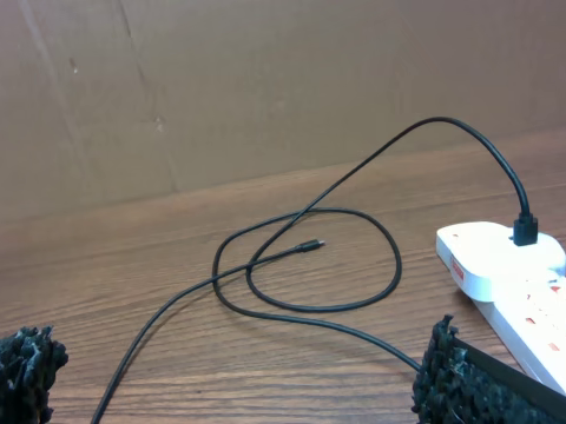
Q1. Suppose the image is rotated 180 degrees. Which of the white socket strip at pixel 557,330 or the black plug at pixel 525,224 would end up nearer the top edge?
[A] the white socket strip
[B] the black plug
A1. A

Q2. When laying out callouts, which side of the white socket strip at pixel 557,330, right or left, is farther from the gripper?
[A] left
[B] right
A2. B

